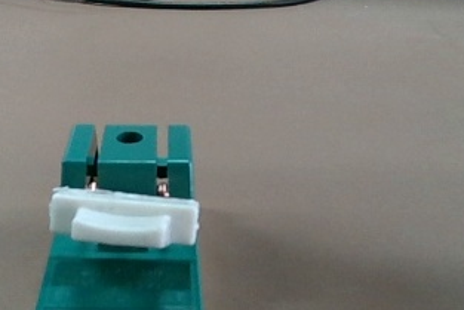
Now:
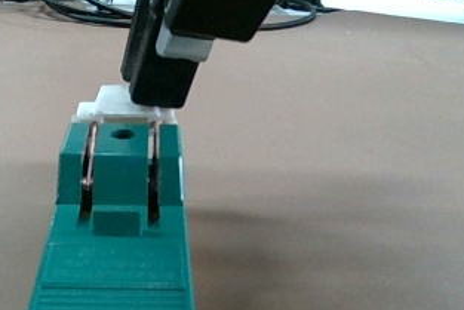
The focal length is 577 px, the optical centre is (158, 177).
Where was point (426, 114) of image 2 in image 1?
[449, 97]
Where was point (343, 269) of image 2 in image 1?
[363, 274]
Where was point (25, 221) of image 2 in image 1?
[30, 225]
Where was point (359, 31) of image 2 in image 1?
[377, 6]
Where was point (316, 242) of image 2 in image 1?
[334, 244]
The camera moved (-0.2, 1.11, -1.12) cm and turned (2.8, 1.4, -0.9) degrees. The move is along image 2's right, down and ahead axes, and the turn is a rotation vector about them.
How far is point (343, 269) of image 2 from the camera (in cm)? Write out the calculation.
In image 1: (363, 274)
Lens distortion: small
Corrected for the turn = (363, 274) rotated by (-2.8, -1.4, 0.9) degrees = (347, 305)
Disparity in y = 305 - 269 = 36 px
Pixels from centre = 305 - 177 = 128 px
Depth = (focal length * move down - pixels from centre * move ahead) / disparity = (577 * 1.11 - 128 * (-1.12)) / 36 = (640.47 - (-143.36)) / 36 = 783.83 / 36 = 21.8 cm
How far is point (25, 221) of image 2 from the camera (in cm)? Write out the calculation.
In image 1: (30, 225)
Lens distortion: small
Corrected for the turn = (30, 225) rotated by (-2.8, -1.4, 0.9) degrees = (13, 252)
Disparity in y = 252 - 221 = 31 px
Pixels from centre = 252 - 177 = 75 px
Depth = (focal length * move down - pixels from centre * move ahead) / disparity = (577 * 1.11 - 75 * (-1.12)) / 31 = (640.47 - (-84)) / 31 = 724.47 / 31 = 23.4 cm
